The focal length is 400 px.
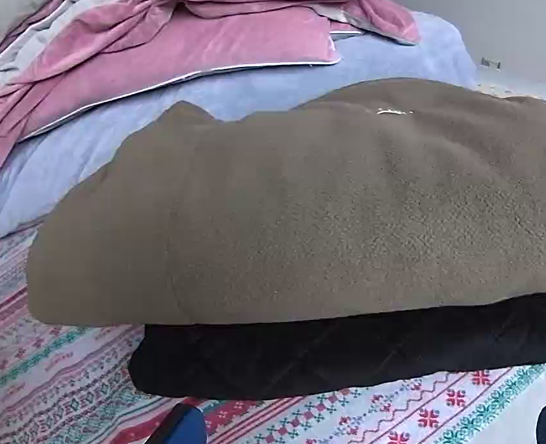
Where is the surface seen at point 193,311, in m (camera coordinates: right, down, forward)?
(-0.053, 0.056, 0.256)

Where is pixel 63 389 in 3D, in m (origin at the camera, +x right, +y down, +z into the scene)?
(-0.227, 0.155, 0.351)

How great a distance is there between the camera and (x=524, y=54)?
1414 millimetres

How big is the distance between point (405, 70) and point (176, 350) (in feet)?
1.581

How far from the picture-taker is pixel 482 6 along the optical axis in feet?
4.736

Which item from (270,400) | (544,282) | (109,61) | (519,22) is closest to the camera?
(544,282)

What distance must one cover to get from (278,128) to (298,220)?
8.7 cm

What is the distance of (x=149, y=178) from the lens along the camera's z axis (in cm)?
28.5

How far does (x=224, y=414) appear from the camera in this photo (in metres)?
0.285

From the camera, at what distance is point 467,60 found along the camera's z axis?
57.2cm

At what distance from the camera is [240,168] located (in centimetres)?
27.1

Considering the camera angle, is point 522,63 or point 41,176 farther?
point 522,63

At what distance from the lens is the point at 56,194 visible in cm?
60.4

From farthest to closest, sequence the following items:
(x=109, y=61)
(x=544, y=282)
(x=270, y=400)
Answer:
(x=109, y=61), (x=270, y=400), (x=544, y=282)

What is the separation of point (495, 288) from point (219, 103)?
1.475 feet

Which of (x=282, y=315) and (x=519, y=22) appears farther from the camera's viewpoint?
(x=519, y=22)

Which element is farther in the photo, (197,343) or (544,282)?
(197,343)

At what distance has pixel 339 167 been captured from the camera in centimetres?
25.2

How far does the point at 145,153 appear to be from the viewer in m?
0.306

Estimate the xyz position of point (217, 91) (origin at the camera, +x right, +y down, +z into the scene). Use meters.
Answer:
(-0.085, -0.184, 0.551)

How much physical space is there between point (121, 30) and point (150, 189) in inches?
14.16

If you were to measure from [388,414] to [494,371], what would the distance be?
0.313ft

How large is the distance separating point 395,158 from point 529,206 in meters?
0.091
